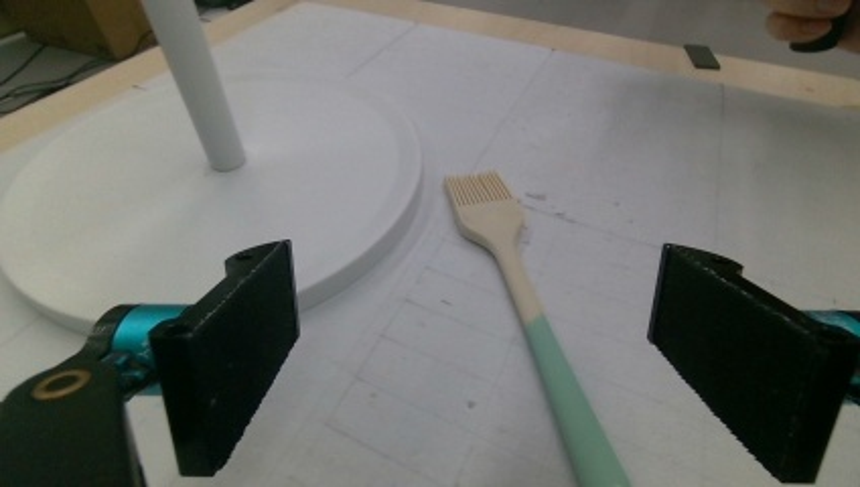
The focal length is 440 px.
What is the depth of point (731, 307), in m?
0.078
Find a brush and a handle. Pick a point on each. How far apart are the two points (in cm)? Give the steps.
Brush: pixel (487, 212), depth ≈ 22.0 cm
Handle: pixel (562, 388), depth ≈ 15.8 cm
Gap in the image plane ≈ 7.1 cm
Depth gap = 22.0 - 15.8 = 6.2 cm
Distance = √(gap in the image plane² + depth gap²) = √(7.1² + 6.2²) = 9.4 cm
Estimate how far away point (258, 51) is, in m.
0.357
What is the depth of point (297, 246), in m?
0.196
